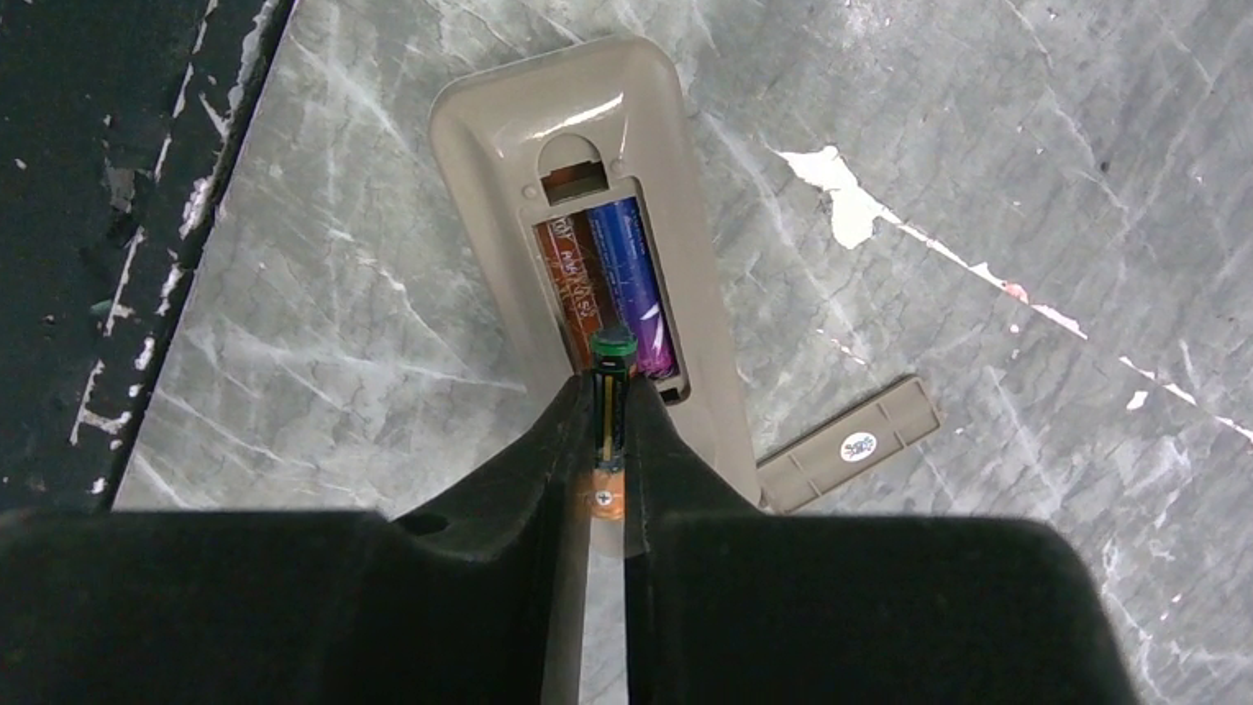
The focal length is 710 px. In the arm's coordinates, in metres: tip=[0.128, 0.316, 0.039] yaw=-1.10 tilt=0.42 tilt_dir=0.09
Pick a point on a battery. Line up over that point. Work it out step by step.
Battery: pixel (617, 228)
Spot straight below the gripper: (594, 325)
Offset right in the image ≈ 0.003 m
Offset up in the image ≈ 0.033 m
Image right, in the arm's axes = (cos(yaw), sin(yaw)) = (cos(-1.10), sin(-1.10)) = (0.454, -0.891)
Image up, in the arm's axes = (-sin(yaw), cos(yaw)) = (0.891, 0.454)
Move = offset right * image right + offset up * image up = 0.003 * (0.454, -0.891) + 0.033 * (0.891, 0.454) = (0.031, 0.012) m
New position = tip + move = (0.128, 0.316) + (0.031, 0.012) = (0.159, 0.328) m
Distance to move = sqrt(0.031^2 + 0.012^2) = 0.033 m
Lined up already (within 0.02 m)? 0.033 >= 0.02, so no
